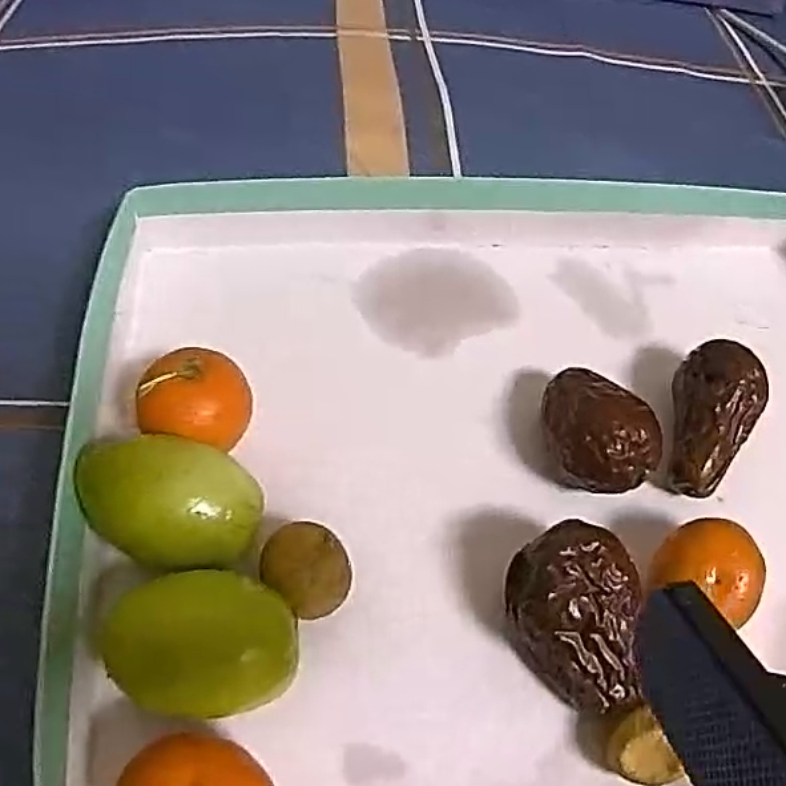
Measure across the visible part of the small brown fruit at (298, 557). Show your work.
Physical size ≈ 2.7 cm
Edge pixels: (273, 532), (343, 603)
Size in the image = √((343 − 273)² + (603 − 532)²) = 100 px
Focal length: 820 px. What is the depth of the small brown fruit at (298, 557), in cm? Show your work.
Distance from the camera = focal length × physical size / size in the image = 820 × 2.7 / 100 = 22.1 cm
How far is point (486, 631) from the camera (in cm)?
22.1
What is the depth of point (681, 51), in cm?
40.4
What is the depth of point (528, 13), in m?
0.42
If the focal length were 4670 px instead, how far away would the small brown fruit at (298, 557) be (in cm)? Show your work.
Distance from the camera = focal length × physical size / size in the image = 4670 × 2.7 / 100 = 126.1 cm
